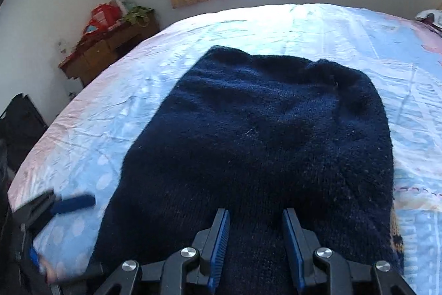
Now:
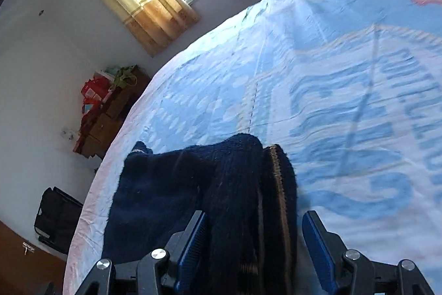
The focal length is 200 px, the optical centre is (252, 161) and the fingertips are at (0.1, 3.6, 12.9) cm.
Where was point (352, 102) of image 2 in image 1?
[399, 94]
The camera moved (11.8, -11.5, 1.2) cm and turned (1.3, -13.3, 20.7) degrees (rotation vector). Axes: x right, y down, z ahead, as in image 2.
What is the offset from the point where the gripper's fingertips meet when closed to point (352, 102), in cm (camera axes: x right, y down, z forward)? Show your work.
In image 1: (399, 94)
Lens distortion: too large to triangulate
Depth ≈ 16.0 cm
Right of the camera ≈ 9.0 cm
Down from the camera ≈ -5.4 cm
From the fingertips = (right, down, depth) − fingertips = (9.0, -5.4, 16.0) − (0.1, 3.6, 12.9) = (8.9, -9.0, 3.1) cm
Would closing now pinch that exact spot? no
